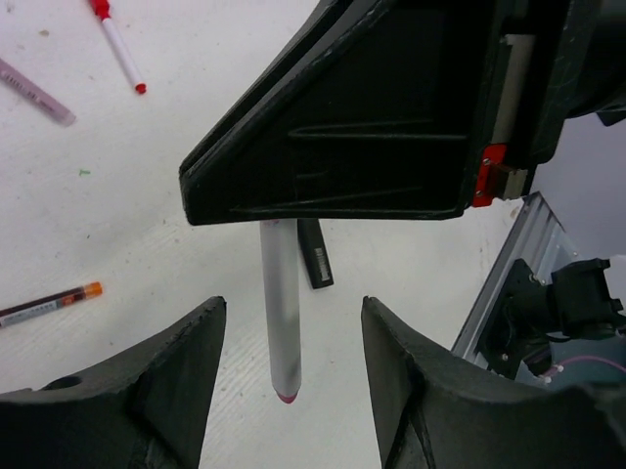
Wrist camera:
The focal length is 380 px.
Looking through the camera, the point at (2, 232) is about 25.2 cm away.
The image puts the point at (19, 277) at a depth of 24.9 cm.
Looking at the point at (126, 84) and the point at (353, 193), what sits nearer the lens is the point at (353, 193).
